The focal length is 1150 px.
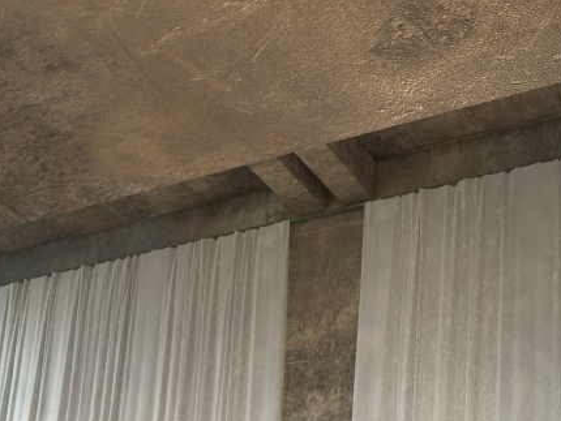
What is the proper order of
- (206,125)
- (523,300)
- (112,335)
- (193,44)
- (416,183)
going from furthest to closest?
(112,335), (416,183), (523,300), (206,125), (193,44)

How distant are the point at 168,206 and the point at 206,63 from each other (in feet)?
39.9

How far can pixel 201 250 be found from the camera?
628 inches

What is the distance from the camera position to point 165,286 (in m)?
16.0

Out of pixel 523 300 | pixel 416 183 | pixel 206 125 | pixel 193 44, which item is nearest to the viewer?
pixel 193 44

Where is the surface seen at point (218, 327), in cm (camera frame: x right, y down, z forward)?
(-82, 154, 1521)

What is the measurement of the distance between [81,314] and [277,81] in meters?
12.4

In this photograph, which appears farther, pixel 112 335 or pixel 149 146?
pixel 112 335

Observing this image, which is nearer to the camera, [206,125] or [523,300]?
[206,125]

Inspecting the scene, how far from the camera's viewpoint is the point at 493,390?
12815mm

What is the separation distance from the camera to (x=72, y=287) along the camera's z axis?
16969 millimetres

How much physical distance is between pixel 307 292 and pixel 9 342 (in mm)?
4980

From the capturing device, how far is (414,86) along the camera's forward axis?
4679 millimetres

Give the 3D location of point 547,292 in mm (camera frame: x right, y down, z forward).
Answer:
(2982, 925, 13062)

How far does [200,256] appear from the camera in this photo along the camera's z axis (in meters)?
16.0

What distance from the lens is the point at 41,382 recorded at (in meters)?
16.4

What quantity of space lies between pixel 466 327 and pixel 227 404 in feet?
10.5

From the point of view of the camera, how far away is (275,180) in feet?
48.8

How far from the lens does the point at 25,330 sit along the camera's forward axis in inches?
672

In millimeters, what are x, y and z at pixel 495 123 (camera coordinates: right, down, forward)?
(2584, -1012, 14503)

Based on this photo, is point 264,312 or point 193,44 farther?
point 264,312

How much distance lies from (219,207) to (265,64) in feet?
38.9

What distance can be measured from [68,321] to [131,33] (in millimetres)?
12617
